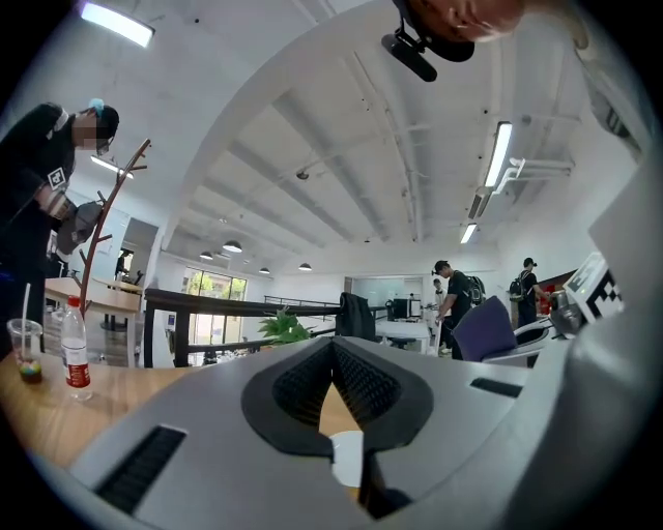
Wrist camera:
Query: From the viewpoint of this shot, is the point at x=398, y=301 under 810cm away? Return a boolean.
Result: True
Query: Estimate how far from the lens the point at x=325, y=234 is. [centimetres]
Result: It's roughly 559.6cm from the lens.
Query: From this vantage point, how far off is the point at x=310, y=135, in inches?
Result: Depth: 82.7in.
